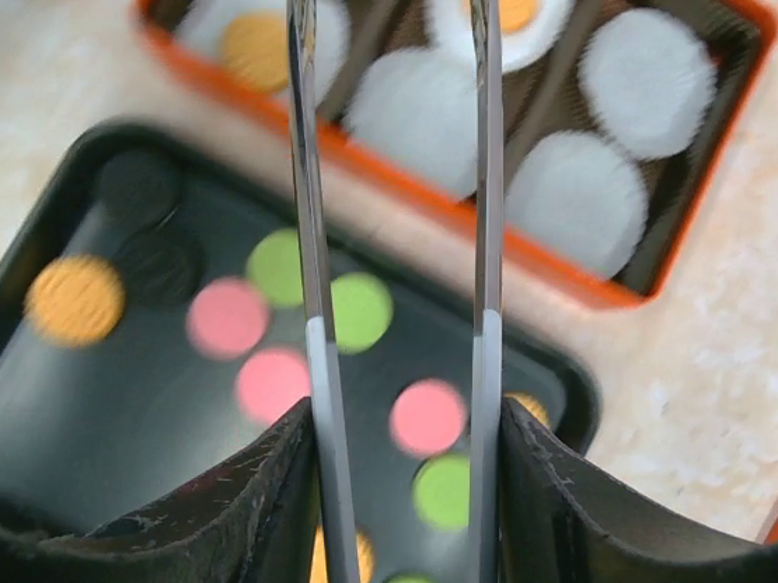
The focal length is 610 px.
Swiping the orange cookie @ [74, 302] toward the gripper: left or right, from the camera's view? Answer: Right.
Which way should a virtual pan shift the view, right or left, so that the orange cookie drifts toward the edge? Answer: Right.
